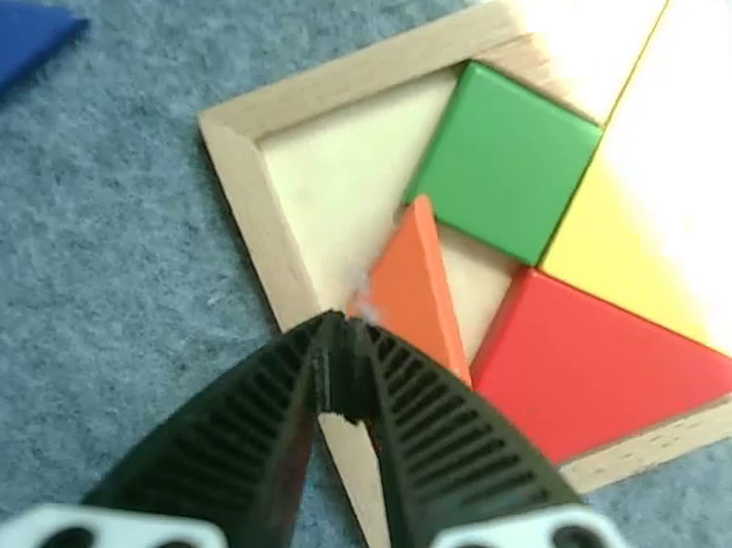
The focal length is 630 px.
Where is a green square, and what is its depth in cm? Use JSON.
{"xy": [504, 160], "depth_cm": 14.6}
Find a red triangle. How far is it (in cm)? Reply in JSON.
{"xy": [595, 359], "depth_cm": 15.4}
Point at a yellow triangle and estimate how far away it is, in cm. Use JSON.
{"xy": [616, 243], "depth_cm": 15.1}
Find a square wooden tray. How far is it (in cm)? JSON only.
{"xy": [241, 195], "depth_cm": 14.6}
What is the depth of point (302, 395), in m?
0.101
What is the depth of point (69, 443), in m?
0.157
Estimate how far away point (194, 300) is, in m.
0.154
